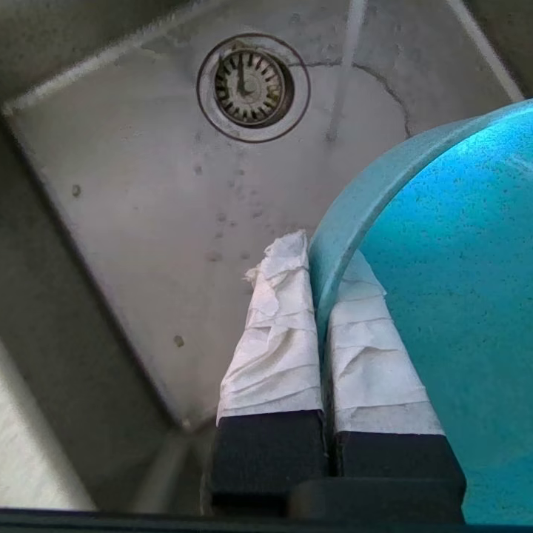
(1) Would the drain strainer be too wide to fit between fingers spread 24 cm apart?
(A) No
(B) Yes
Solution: A
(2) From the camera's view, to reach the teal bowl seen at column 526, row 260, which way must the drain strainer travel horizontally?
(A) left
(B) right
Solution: B
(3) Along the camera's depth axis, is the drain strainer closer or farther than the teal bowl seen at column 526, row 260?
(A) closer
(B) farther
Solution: B
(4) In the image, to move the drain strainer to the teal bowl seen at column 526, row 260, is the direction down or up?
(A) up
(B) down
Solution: B
